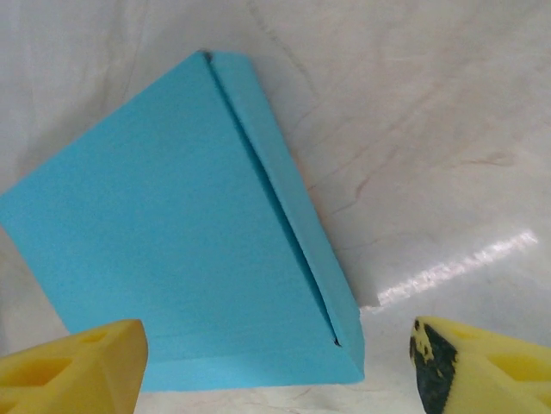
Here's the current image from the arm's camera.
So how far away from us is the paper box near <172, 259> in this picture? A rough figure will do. 6 inches
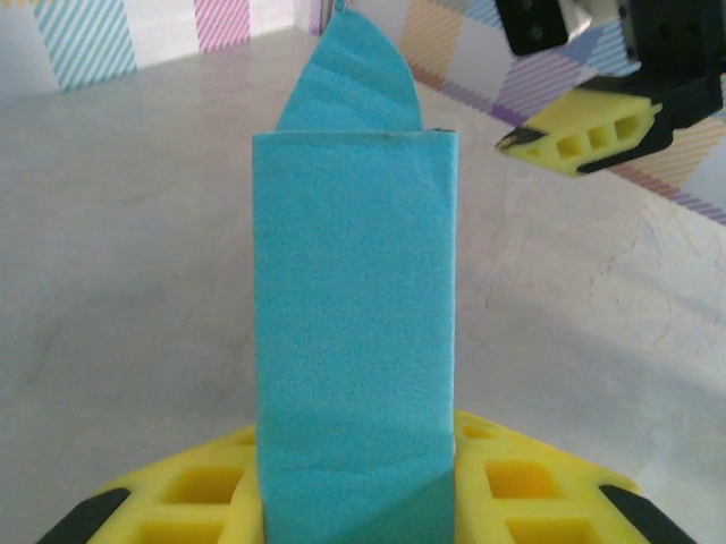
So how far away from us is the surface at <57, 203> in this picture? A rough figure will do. 14 inches
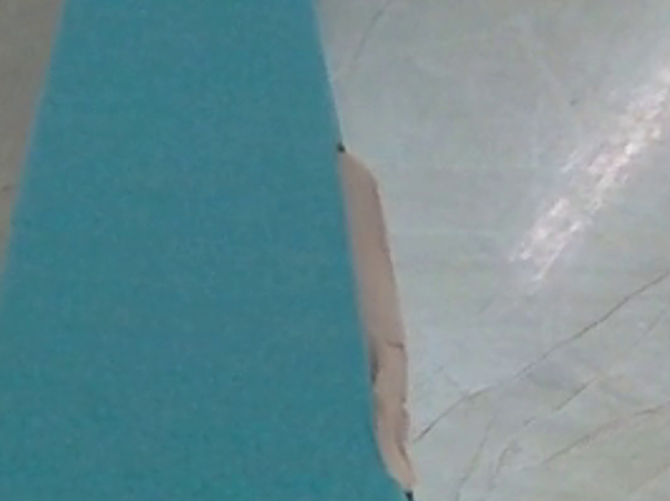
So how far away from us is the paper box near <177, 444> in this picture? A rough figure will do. 3 inches
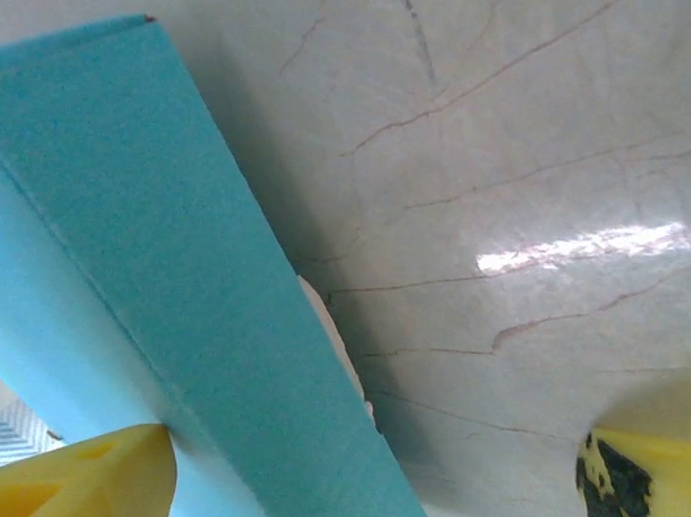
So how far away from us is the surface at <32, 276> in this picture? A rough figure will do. 3 inches
